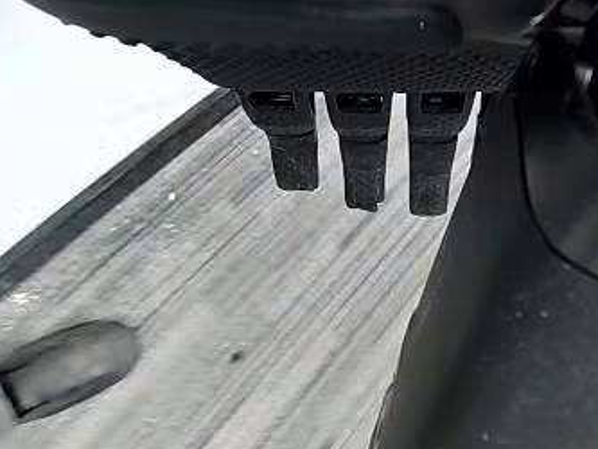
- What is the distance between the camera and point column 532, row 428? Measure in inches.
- 3.0 in
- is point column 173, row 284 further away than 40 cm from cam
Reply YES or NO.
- YES
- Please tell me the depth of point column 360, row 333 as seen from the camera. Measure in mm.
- 632 mm
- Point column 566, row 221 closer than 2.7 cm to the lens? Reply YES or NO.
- NO
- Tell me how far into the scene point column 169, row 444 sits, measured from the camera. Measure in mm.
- 592 mm
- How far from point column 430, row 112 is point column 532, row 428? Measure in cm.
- 6.7 cm
